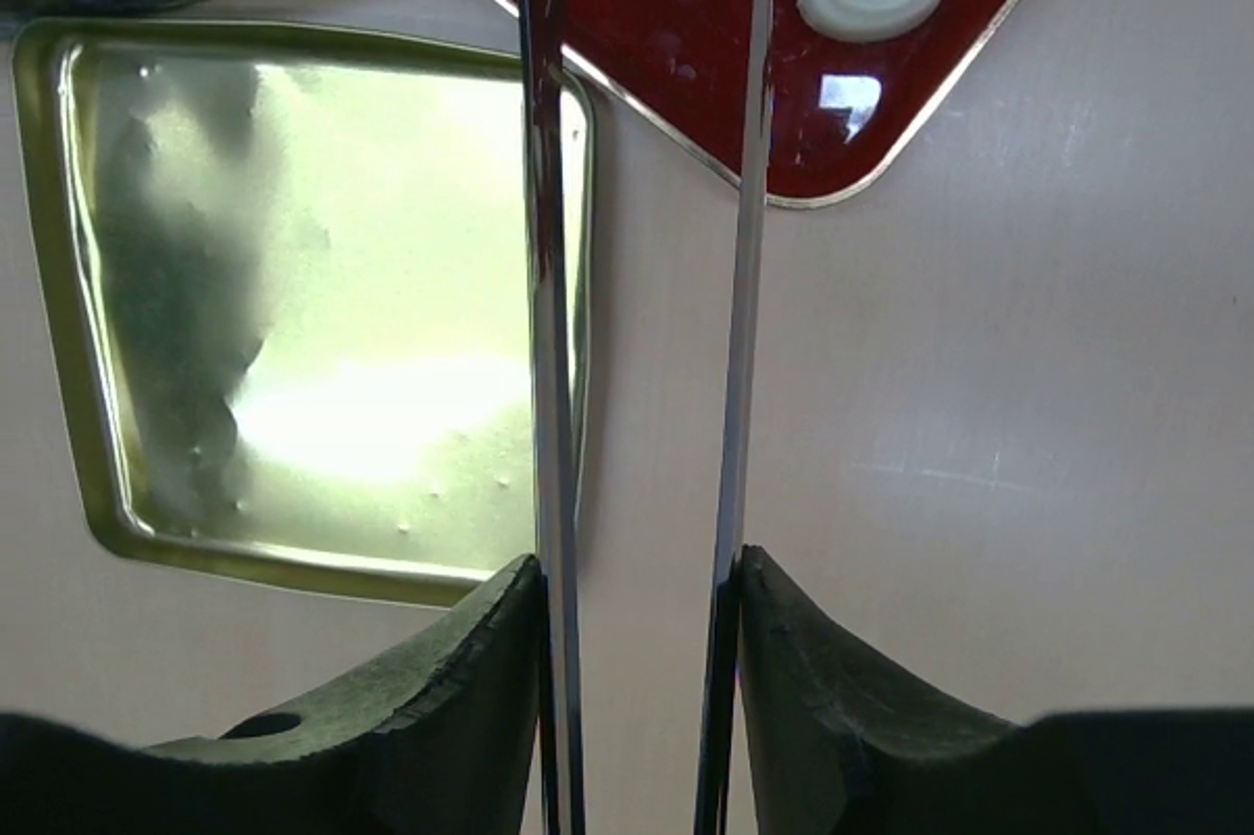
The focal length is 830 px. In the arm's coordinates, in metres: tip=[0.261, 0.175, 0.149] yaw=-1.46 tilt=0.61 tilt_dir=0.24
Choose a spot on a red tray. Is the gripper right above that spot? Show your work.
Red tray: at (659, 26)
Spot straight below the gripper: (689, 421)
Error right in the picture ≈ -0.006 m
Error up in the picture ≈ 0.115 m
Picture right, in the arm's axes = (cos(yaw), sin(yaw)) = (cos(-1.46), sin(-1.46)) = (0.111, -0.994)
Picture up, in the arm's axes = (-sin(yaw), cos(yaw)) = (0.994, 0.111)
Move = error right × picture right + error up × picture up = -0.006 × (0.111, -0.994) + 0.115 × (0.994, 0.111) = (0.114, 0.019) m
Goal = tip + move = (0.261, 0.175) + (0.114, 0.019) = (0.375, 0.194) m
Length of the move = √(0.114² + 0.019²) = 0.116 m
Lined up (within 0.02 m)? 0.116 ≥ 0.02, so no
